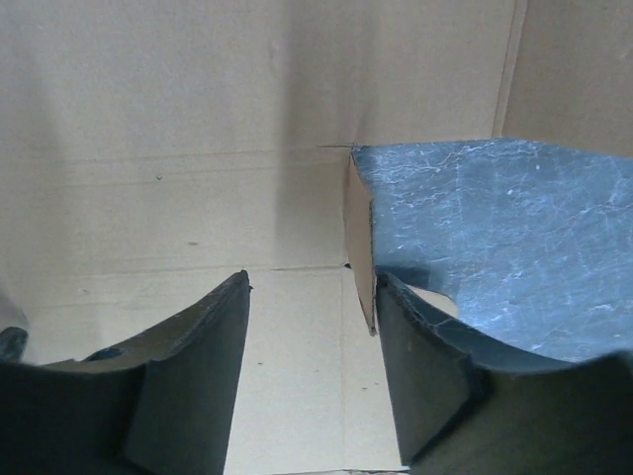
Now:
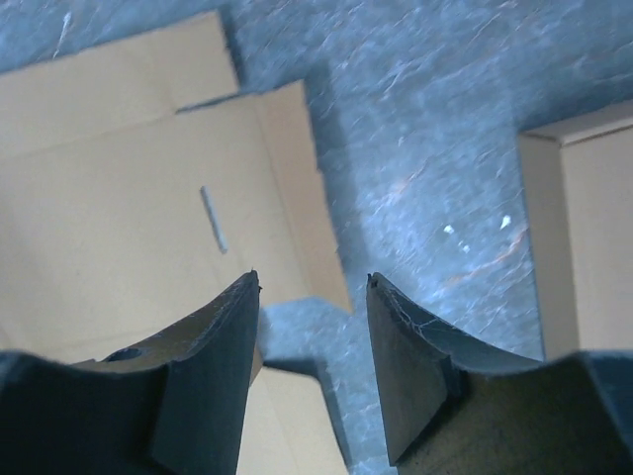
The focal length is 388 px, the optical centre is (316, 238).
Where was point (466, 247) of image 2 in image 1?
out of view
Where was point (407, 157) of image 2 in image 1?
out of view
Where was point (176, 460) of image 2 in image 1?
on the gripper
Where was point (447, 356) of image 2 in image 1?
on the gripper
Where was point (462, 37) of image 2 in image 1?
out of view
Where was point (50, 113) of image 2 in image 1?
out of view
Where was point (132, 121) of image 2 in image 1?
out of view
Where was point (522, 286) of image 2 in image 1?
out of view
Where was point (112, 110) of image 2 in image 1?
out of view
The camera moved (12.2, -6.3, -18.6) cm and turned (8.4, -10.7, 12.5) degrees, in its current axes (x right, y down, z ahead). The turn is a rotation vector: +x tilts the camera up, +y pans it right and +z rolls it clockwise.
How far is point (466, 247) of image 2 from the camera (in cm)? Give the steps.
Match in image 1: out of view, so can't triangulate
Estimated depth: about 33.4 cm
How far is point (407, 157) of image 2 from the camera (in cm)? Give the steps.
Match in image 1: out of view, so can't triangulate
Estimated depth: about 30.9 cm
